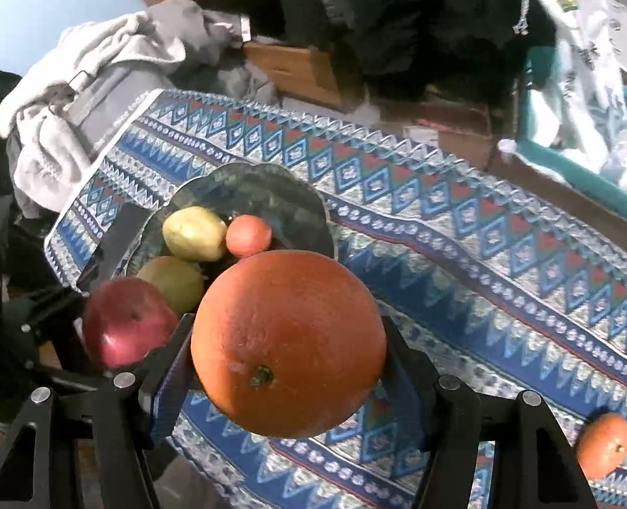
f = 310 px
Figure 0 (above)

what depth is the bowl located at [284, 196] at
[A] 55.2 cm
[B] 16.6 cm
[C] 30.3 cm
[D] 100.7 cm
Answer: [C]
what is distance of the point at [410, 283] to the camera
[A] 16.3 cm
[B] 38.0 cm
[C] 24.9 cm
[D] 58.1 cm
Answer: [C]
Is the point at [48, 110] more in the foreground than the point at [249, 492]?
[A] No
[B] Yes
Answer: [A]
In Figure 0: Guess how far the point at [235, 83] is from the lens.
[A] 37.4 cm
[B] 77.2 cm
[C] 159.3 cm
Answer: [B]
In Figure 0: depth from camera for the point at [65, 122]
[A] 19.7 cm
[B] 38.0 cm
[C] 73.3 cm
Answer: [B]
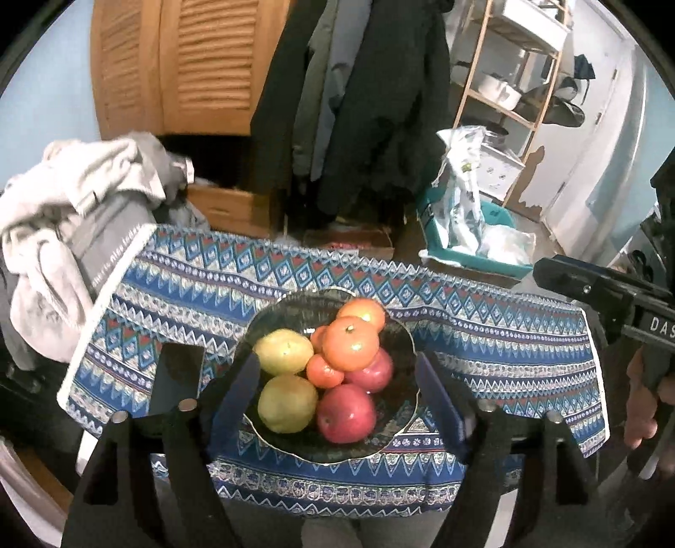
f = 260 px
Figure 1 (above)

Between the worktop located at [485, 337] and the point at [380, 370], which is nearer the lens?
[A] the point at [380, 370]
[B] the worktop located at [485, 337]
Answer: [A]
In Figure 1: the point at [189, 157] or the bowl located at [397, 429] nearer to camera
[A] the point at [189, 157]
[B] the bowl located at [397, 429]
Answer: [B]
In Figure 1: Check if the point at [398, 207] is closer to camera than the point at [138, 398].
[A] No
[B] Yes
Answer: [A]
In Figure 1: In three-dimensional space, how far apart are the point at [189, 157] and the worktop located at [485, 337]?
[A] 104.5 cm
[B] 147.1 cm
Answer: [A]
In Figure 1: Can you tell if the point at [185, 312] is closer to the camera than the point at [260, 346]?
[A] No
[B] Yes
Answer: [A]
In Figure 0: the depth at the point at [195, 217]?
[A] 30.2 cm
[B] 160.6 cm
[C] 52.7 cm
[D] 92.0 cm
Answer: [A]
